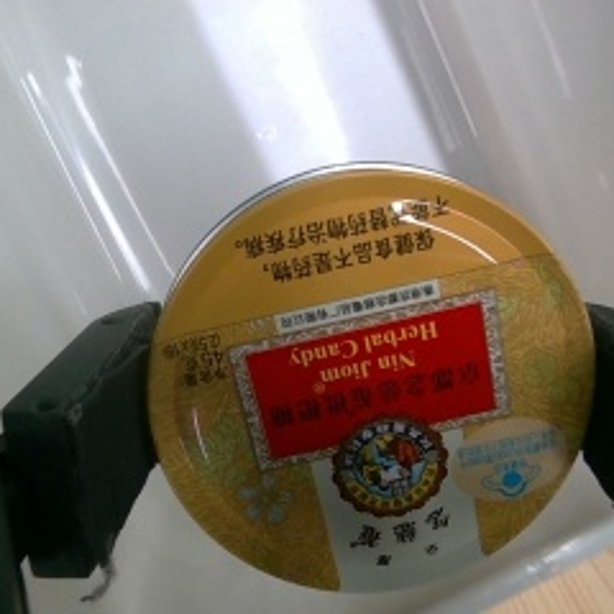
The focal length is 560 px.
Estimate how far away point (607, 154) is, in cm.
22.5
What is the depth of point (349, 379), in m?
0.081
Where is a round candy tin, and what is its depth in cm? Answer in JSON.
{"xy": [374, 359], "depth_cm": 8.1}
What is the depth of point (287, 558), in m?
0.087
